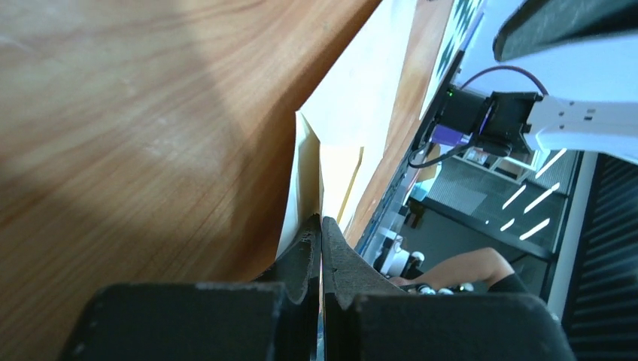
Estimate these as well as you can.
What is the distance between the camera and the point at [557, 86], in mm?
Looks like 741 mm.
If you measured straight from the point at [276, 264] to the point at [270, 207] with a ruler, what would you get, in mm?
Around 24 mm.
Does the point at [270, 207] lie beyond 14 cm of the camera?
no
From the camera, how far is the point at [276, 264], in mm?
Its depth is about 90 mm.
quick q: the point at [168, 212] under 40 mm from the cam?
no
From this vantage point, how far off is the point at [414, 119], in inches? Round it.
I'd say 15 in.
